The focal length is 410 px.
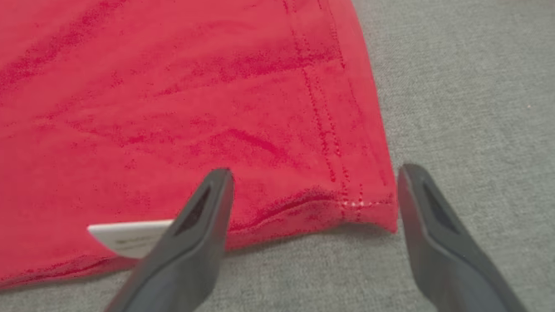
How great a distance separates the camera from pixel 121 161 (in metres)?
0.159

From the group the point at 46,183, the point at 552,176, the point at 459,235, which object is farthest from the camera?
the point at 46,183

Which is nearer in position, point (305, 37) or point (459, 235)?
point (459, 235)

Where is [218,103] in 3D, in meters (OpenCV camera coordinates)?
(-0.024, -0.021, 0.170)

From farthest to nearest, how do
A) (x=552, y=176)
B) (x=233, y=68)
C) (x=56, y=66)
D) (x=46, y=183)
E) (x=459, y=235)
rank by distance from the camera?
1. (x=56, y=66)
2. (x=233, y=68)
3. (x=46, y=183)
4. (x=552, y=176)
5. (x=459, y=235)

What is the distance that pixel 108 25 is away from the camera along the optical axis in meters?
0.214

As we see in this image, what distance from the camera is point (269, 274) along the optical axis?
132 millimetres

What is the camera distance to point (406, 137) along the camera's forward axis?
15.0 centimetres

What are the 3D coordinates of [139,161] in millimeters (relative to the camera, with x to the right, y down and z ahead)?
(-51, 2, 158)

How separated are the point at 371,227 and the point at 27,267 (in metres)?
0.114

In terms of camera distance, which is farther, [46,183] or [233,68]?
[233,68]

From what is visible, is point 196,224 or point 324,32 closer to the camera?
point 196,224

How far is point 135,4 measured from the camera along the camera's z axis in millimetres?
220

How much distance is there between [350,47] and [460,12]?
2.37 inches

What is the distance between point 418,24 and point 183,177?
0.414 feet

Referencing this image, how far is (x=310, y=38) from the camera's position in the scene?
182mm

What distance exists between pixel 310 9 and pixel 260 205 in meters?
0.106

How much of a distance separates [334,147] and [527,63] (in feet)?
0.303

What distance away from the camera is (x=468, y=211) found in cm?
13.1

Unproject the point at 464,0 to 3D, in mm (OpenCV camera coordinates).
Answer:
(91, -76, 193)

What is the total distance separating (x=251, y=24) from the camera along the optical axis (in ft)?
0.646

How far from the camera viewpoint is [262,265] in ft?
0.437
